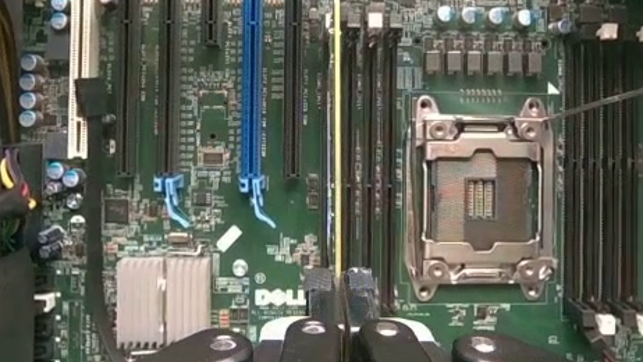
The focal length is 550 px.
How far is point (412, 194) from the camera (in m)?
0.271
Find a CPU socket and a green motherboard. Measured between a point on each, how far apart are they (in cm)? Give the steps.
CPU socket: at (480, 227), depth ~ 27.5 cm
Green motherboard: at (471, 14), depth ~ 27.1 cm
Gap across the image ~ 10.7 cm
Depth gap = 27.5 - 27.1 = 0.4 cm
Distance = sqrt(gap across the image**2 + depth gap**2) = sqrt(10.7**2 + 0.4**2) = 10.7 cm
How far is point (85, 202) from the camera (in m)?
0.263
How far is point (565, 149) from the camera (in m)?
0.281
